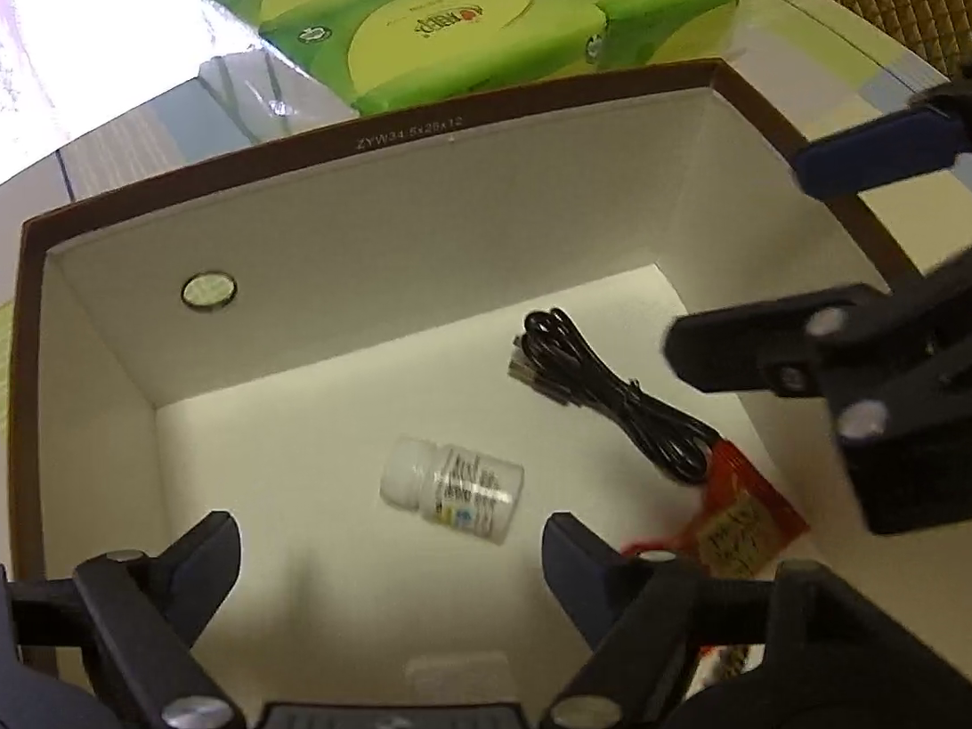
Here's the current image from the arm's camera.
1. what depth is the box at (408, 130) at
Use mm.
197mm
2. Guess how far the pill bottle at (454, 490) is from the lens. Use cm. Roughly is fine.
22cm
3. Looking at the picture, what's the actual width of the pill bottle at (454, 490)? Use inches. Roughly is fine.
1in
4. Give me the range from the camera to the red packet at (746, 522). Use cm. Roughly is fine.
20cm
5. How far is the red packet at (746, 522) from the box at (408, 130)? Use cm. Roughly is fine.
17cm
